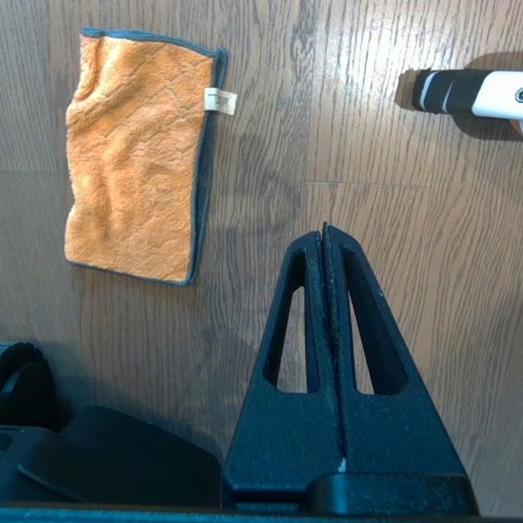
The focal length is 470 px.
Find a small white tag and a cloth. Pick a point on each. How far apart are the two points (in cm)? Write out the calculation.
Small white tag: at (219, 99), depth ≈ 43.4 cm
Cloth: at (139, 120), depth ≈ 44.3 cm
Gap across the image ≈ 8.0 cm
Depth gap = 44.3 - 43.4 = 0.9 cm
Total distance = √(gap across the image² + depth gap²) = √(8.0² + 0.9²) = 8.1 cm
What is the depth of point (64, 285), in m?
0.520
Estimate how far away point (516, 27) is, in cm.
41.3
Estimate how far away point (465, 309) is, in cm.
51.6
